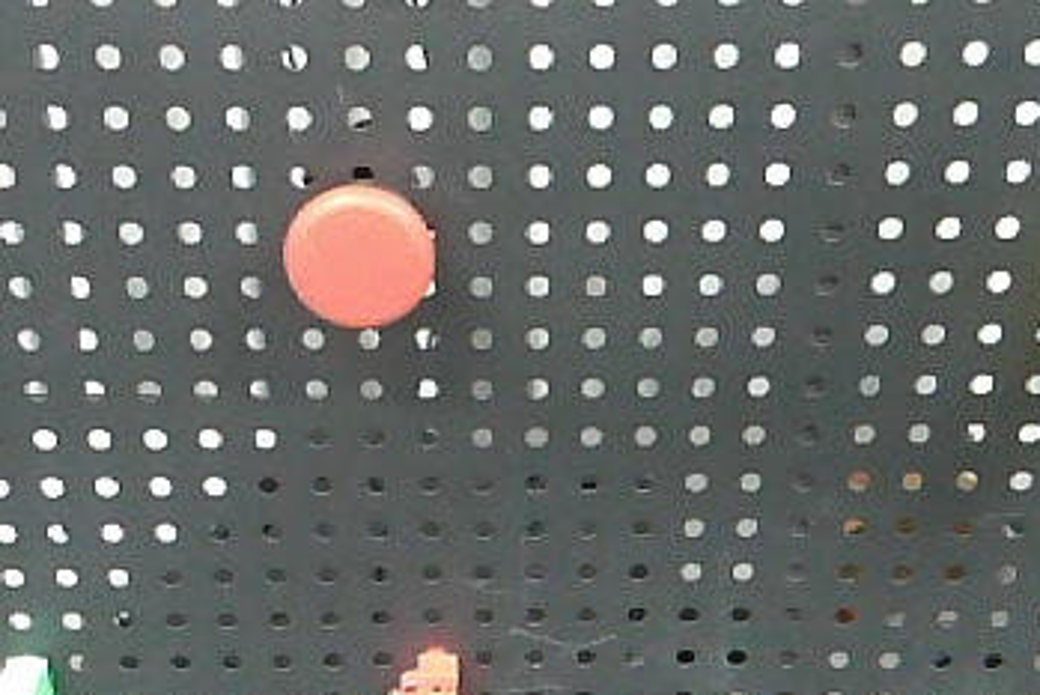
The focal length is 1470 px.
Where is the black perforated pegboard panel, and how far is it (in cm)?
(227, 392), 41.7 cm
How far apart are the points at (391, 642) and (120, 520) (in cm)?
9.1
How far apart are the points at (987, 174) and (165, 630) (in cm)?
27.4
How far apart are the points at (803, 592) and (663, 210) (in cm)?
13.1
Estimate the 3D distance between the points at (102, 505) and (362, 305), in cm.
11.0
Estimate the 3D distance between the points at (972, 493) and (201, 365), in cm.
22.9
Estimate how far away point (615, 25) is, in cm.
37.3
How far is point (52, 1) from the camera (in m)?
0.37
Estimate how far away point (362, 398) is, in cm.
42.0
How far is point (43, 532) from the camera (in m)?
0.44
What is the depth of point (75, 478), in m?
0.43
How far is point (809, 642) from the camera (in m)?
0.46
